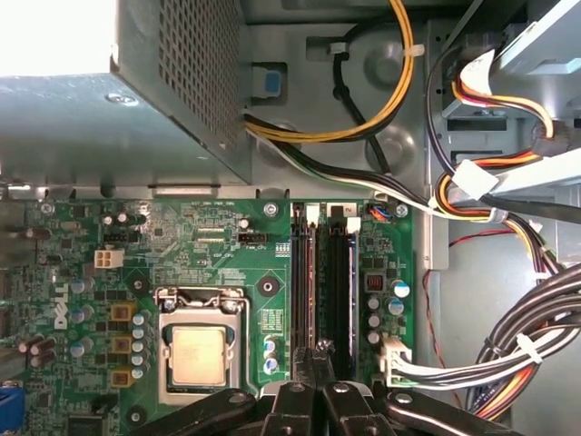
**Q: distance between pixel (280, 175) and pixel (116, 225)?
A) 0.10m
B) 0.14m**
A)

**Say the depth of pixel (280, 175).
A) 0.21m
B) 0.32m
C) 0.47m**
A)

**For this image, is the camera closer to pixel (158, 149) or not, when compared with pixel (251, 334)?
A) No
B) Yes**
B)

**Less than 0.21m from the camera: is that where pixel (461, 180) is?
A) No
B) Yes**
B)

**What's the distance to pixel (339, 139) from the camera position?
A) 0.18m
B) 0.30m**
A)

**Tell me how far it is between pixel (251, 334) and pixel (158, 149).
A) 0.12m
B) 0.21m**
A)

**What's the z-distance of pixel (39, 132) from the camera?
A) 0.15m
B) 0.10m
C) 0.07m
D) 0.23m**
B)

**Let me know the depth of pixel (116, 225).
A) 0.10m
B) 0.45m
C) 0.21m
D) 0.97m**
C)

